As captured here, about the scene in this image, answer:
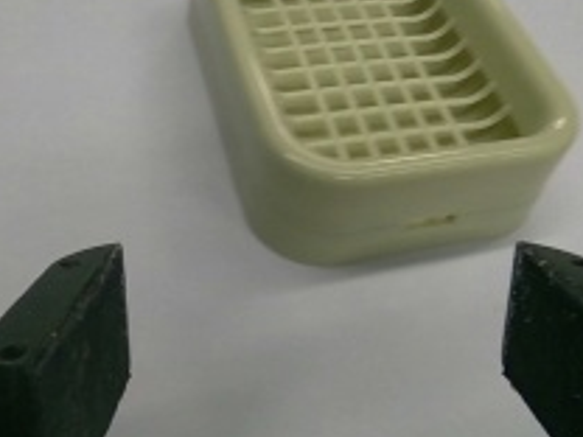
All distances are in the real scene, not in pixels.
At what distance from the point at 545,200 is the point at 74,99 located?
0.481 ft

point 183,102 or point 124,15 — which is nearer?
point 183,102

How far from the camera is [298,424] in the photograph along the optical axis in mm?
135

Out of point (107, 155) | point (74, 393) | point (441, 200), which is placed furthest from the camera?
point (107, 155)

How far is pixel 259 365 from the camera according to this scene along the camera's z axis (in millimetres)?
142

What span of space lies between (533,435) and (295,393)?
2.21 inches

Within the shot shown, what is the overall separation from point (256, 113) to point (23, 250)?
68 mm

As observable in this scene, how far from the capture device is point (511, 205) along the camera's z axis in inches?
6.54

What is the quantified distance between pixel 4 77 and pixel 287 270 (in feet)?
0.360

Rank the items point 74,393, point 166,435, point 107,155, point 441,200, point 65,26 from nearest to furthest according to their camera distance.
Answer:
point 74,393, point 166,435, point 441,200, point 107,155, point 65,26

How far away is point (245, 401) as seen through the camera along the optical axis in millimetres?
136

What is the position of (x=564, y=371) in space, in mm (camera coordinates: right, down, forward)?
(39, 22, 87)

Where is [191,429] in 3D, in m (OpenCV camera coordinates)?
(-0.022, 0.046, 0.130)

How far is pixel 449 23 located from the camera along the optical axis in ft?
0.627

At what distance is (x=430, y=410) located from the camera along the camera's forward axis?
5.57 inches

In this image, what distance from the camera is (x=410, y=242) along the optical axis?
0.163 metres

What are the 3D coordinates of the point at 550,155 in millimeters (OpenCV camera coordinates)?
(64, -15, 155)

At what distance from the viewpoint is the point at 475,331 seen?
0.156 metres

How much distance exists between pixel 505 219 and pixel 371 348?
54 millimetres

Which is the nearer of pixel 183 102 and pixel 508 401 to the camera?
pixel 508 401

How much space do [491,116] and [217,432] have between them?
111mm

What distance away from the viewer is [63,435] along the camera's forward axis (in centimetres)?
7.1

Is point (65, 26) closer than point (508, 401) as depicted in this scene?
No
